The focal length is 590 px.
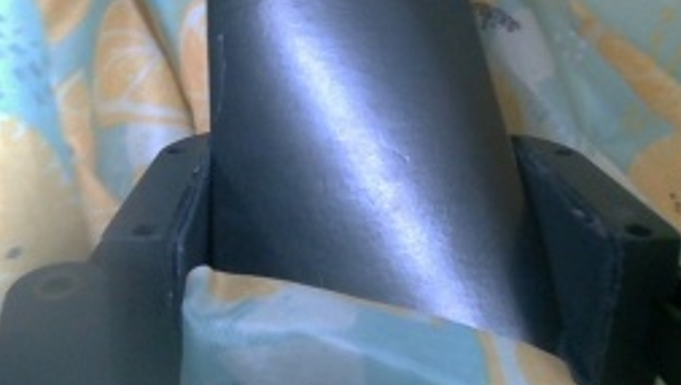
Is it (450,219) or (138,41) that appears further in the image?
(138,41)

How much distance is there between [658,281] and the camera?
0.241 ft

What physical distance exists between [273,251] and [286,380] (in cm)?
2.4

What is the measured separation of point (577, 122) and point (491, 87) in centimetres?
5.2

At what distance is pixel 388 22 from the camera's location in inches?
3.74

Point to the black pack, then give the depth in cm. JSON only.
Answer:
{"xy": [348, 63], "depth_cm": 9.2}

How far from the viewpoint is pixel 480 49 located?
101mm

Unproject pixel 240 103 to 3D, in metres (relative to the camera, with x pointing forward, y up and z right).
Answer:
(0.093, 0.014, -0.016)

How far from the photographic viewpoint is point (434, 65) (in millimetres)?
94

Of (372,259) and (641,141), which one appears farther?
(641,141)

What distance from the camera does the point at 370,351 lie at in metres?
0.067

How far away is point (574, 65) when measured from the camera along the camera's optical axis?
14.4cm

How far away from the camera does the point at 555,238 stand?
3.39 inches

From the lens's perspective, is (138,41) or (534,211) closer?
(534,211)

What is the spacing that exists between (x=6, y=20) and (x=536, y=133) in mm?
112

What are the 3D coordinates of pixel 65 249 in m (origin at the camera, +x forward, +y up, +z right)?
(0.086, -0.008, -0.041)

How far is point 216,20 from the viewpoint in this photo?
0.100 m

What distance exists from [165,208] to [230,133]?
2.1cm
